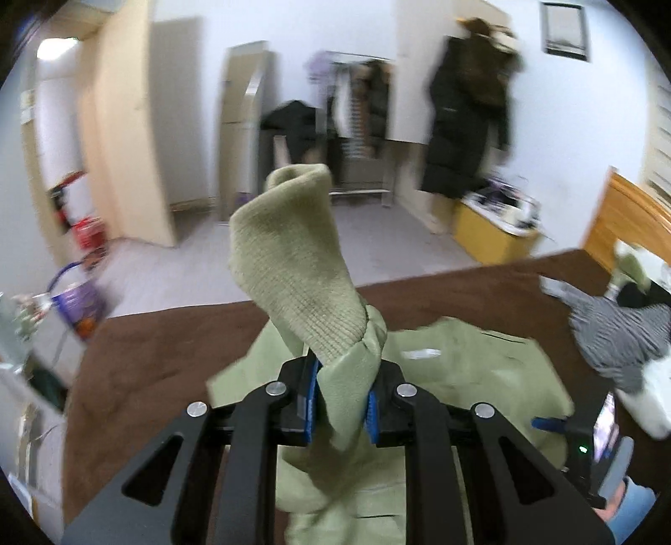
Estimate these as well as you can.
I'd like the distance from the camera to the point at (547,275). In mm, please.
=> Looking through the camera, the point at (547,275) is about 651 millimetres away.
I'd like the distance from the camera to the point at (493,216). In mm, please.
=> Looking through the camera, the point at (493,216) is about 1218 millimetres away.
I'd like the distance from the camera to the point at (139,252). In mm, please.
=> Looking through the camera, the point at (139,252) is about 1439 millimetres away.
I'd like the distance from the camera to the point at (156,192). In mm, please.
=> Looking through the camera, the point at (156,192) is about 1246 millimetres away.
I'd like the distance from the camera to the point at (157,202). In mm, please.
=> Looking through the camera, the point at (157,202) is about 1290 millimetres away.
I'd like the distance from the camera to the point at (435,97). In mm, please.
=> Looking through the camera, the point at (435,97) is about 1001 millimetres away.
